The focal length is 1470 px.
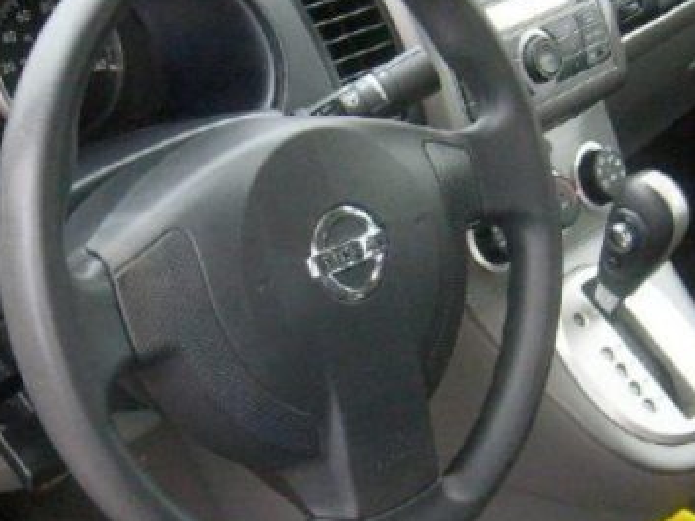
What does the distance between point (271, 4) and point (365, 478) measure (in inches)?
19.7

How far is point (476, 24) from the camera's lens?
106 centimetres

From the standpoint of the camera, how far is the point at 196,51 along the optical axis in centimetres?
133

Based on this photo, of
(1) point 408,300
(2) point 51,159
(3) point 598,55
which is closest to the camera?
(2) point 51,159

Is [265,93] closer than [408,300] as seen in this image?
No

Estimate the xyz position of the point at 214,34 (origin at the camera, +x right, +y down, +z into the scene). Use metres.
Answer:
(-0.12, -0.20, 1.33)

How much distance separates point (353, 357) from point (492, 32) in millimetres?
267

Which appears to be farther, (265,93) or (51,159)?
(265,93)

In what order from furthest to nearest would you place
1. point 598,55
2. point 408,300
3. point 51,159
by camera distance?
1. point 598,55
2. point 408,300
3. point 51,159

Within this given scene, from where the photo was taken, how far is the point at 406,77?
109cm

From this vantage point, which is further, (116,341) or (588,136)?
(588,136)

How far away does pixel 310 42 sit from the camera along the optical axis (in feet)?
4.38

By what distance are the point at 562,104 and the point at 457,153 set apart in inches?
19.8

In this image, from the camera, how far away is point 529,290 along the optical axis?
1.10m

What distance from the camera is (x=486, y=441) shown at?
3.51ft

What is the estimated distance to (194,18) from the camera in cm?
132

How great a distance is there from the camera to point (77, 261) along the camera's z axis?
0.92m

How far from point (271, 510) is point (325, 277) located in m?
0.81

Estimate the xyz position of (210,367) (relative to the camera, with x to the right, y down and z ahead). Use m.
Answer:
(-0.09, 0.07, 0.94)

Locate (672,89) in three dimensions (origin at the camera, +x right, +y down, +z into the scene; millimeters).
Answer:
(444, -234, 2028)

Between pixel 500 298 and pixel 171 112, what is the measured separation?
36 cm

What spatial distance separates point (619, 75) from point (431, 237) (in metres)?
0.68

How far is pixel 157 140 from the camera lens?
1.09m
